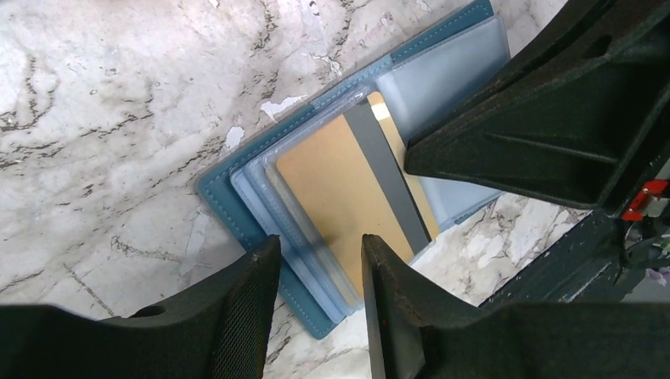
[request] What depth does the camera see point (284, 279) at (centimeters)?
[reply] 16.3 cm
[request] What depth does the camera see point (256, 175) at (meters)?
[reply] 0.144 m
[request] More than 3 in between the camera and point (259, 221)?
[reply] Yes
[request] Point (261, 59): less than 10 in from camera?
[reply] Yes
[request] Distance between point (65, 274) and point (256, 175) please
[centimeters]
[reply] 7.5 cm
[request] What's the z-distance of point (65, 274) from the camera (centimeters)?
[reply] 12.8 cm
